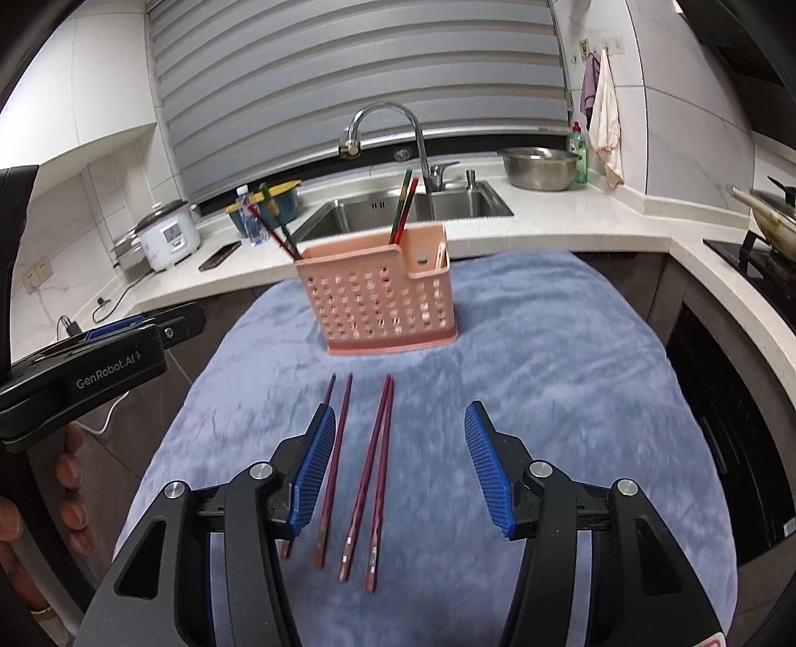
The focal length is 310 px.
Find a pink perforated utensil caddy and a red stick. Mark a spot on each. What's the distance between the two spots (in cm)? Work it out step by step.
Pink perforated utensil caddy: at (377, 295), depth ≈ 36.5 cm
Red stick: at (382, 403), depth ≈ 33.8 cm
Gap across the image ≈ 12.3 cm
Depth gap = 36.5 - 33.8 = 2.7 cm
Total distance = sqrt(gap across the image^2 + depth gap^2) = sqrt(12.3^2 + 2.7^2) = 12.6 cm
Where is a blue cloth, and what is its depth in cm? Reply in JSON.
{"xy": [567, 372], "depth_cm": 31.7}
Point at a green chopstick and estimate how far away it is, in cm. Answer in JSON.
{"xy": [404, 187], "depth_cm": 33.8}
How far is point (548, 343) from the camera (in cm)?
35.6
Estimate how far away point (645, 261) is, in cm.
53.2
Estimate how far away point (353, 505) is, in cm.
25.0
